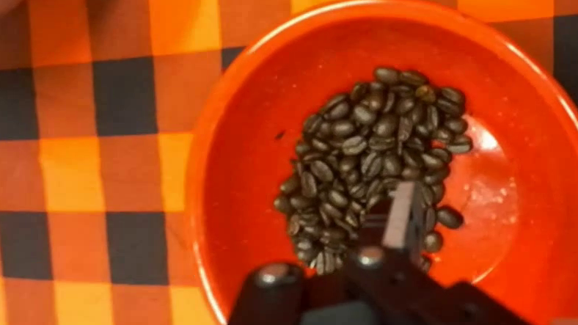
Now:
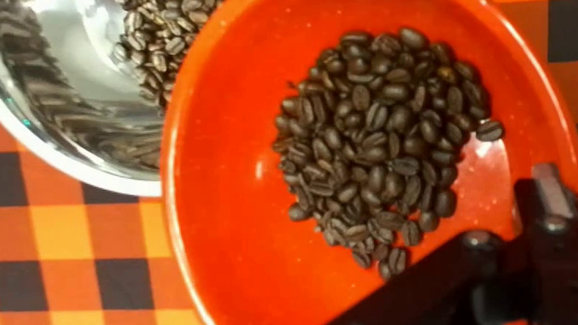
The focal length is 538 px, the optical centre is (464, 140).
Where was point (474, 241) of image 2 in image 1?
on the gripper
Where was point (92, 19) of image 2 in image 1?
out of view
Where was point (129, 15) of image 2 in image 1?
out of view
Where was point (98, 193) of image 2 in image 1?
out of view
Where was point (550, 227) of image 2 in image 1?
on the gripper
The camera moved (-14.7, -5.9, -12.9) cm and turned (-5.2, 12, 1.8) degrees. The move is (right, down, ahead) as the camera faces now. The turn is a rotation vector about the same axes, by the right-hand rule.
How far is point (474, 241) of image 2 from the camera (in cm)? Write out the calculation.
In image 1: it moves with the camera, so can't triangulate
Depth ≈ 11.7 cm
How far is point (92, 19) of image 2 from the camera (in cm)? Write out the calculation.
In image 1: out of view, so can't triangulate
Depth ≈ 33.4 cm
